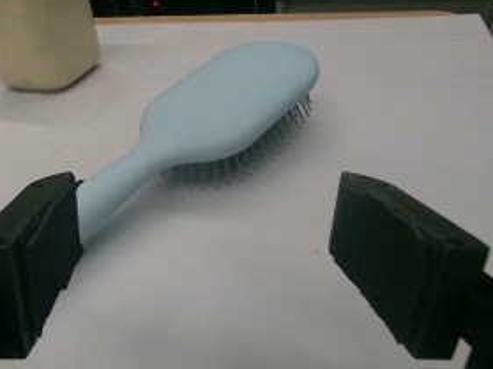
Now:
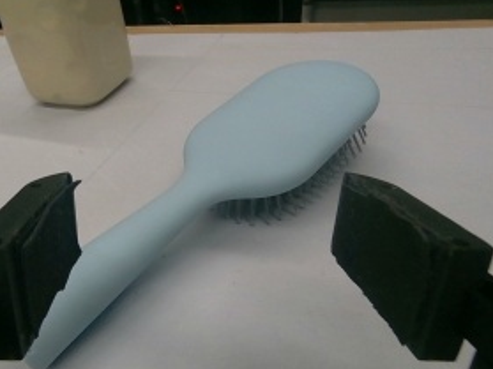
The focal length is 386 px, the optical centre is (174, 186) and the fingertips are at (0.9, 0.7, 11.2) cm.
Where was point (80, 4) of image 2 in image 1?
out of view
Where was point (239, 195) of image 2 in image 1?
[187, 159]
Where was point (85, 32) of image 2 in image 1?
[52, 18]
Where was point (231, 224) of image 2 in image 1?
[185, 190]
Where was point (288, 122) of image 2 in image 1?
[234, 94]
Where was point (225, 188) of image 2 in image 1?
[174, 154]
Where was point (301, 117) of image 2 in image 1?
[245, 89]
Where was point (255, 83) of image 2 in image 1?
[208, 62]
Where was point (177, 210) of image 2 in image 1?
[130, 173]
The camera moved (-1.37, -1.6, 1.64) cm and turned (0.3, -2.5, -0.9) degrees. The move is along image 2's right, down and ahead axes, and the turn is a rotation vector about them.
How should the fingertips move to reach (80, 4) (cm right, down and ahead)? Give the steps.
In image 1: out of view, so can't triangulate
Estimated depth ≈ 27.9 cm
Right of the camera = (x - centre x) * depth / focal length = (80 - 174) * 27.9 / 386 = -6.8 cm
Down from the camera = (y - centre y) * depth / focal length = (4 - 186) * 27.9 / 386 = -13.2 cm
Offset = (right, down, depth) - fingertips = (-6.8, -13.2, 27.9) - (0.9, 0.7, 11.2) = (-7.7, -13.9, 16.7) cm
Between the fingers? no
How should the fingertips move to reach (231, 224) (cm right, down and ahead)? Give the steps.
In image 1: (185, 190)
Lens distortion: small
With the camera's turn undone = (185, 190) rotated by (-0.3, 2.5, 0.9) degrees = (202, 192)
Parallax in y = 192 - 224 = -32 px
Pixels from centre = 192 - 186 = 6 px
Depth = (focal length * move down - pixels from centre * move ahead) / parallax = (386 * (-1.6) - 6 * 1.64) / (-32) = (-617.6 - 9.84) / (-32) = -627.44 / (-32) = 19.6 cm
Right of the camera = (x - centre x) * depth / focal length = (231 - 174) * 19.6 / 386 = 2.9 cm
Down from the camera = (y - centre y) * depth / focal length = (224 - 186) * 19.6 / 386 = 1.9 cm
Offset = (right, down, depth) - fingertips = (2.9, 1.9, 19.6) - (0.9, 0.7, 11.2) = (2.0, 1.2, 8.4) cm
Between the fingers? no
